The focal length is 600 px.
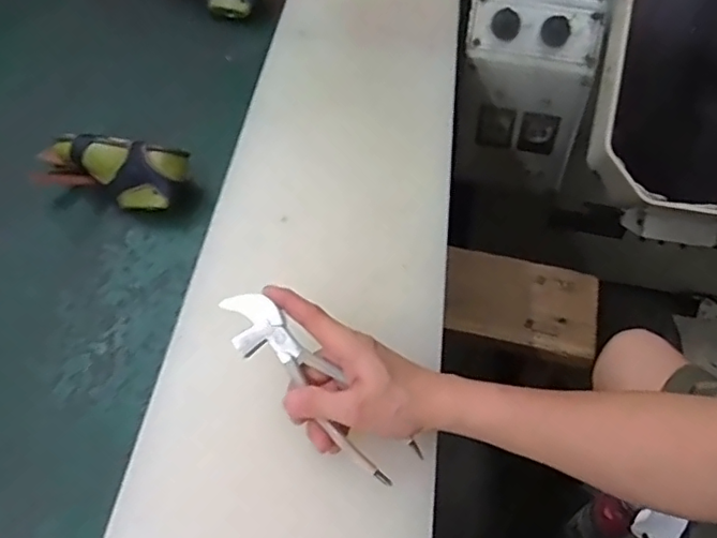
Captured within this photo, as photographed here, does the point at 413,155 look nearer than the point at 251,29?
Yes

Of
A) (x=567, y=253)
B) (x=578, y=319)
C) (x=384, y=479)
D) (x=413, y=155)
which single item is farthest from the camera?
(x=567, y=253)

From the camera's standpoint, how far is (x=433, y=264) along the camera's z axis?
23.63 inches

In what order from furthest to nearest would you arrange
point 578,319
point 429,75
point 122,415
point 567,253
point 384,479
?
point 567,253 > point 578,319 > point 429,75 > point 122,415 > point 384,479

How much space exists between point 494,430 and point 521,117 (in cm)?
60.5

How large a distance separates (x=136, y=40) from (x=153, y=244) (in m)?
0.402

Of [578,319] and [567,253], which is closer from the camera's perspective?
[578,319]

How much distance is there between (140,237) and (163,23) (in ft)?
1.338

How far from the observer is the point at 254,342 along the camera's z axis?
0.492 m

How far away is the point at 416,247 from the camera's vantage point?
0.610 metres

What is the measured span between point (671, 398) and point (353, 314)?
0.937 feet

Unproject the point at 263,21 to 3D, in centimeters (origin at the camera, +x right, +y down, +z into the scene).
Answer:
(-13.7, -36.7, 89.3)

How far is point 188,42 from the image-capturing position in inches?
35.70

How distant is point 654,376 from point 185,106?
2.256 ft

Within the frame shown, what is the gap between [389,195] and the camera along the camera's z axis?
2.105 feet

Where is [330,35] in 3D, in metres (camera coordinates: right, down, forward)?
(-0.033, -0.302, 0.769)

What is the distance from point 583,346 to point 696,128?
0.343m

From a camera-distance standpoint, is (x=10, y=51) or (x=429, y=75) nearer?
(x=429, y=75)

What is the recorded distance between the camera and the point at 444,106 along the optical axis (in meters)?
0.717

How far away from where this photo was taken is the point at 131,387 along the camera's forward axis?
0.598 metres

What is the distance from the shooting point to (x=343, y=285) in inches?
23.04

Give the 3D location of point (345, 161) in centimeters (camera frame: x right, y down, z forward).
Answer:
(-1.1, -11.8, 65.4)

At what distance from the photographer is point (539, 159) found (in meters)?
0.958
